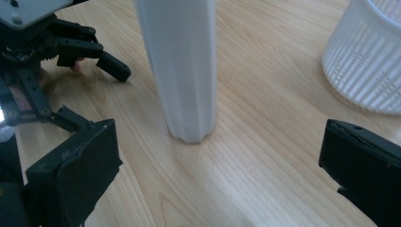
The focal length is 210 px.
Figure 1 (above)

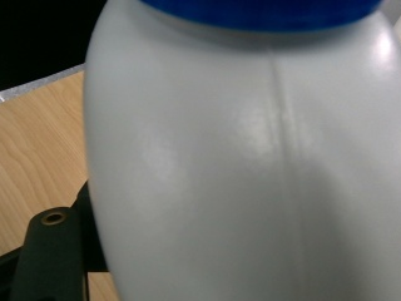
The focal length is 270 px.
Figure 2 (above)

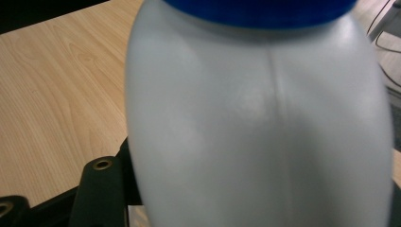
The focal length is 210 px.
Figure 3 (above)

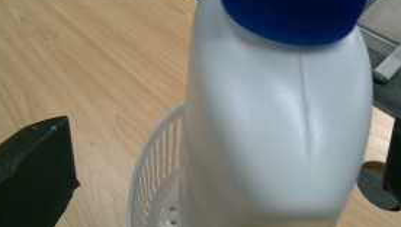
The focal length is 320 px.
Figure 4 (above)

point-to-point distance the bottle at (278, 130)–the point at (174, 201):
206 millimeters.
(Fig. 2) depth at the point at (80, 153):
383 millimeters.
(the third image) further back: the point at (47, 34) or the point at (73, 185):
The point at (47, 34).
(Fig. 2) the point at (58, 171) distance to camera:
361 millimeters.
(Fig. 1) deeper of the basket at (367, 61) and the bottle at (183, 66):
The basket.
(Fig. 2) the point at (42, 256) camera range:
57 millimeters.
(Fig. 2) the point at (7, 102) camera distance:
439 millimeters.
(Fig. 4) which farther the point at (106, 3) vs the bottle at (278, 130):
The point at (106, 3).
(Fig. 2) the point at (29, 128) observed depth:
405 millimeters.
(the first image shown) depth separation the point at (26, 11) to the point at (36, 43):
37 millimeters.
